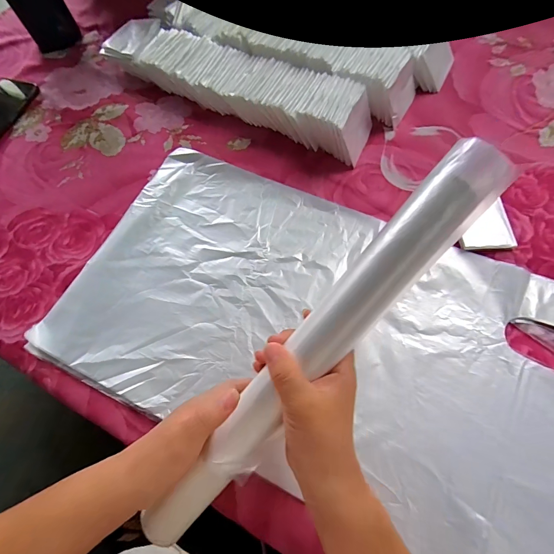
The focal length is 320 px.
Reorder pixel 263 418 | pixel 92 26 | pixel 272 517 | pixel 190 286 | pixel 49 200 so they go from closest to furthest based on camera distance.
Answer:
pixel 263 418 < pixel 272 517 < pixel 190 286 < pixel 49 200 < pixel 92 26

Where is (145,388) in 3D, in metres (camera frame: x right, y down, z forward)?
(-0.138, 0.117, 0.336)

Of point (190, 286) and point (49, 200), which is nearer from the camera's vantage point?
point (190, 286)

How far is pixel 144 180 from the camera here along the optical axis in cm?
43.9

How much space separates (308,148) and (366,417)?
348 mm

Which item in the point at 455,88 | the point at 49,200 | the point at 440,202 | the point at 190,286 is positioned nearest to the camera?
the point at 440,202

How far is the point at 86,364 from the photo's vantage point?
0.348 meters

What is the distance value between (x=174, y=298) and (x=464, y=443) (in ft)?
1.084

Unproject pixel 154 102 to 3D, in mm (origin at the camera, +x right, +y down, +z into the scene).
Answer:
(-189, -270, 495)

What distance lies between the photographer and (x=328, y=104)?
1.350 feet

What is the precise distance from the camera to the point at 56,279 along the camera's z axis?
38.8cm

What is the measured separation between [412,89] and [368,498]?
0.518m

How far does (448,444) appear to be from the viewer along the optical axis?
0.302 meters

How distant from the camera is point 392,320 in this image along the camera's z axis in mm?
350

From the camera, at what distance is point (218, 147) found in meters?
0.461

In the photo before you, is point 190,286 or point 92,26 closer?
point 190,286

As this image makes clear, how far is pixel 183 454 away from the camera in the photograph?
0.220 m

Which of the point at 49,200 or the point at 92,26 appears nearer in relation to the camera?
the point at 49,200

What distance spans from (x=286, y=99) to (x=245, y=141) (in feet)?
0.268

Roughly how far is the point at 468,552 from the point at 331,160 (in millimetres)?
436

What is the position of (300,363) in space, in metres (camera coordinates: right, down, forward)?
(0.017, 0.064, 0.237)

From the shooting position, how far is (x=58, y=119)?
488 mm

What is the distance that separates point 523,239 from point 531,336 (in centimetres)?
11.8
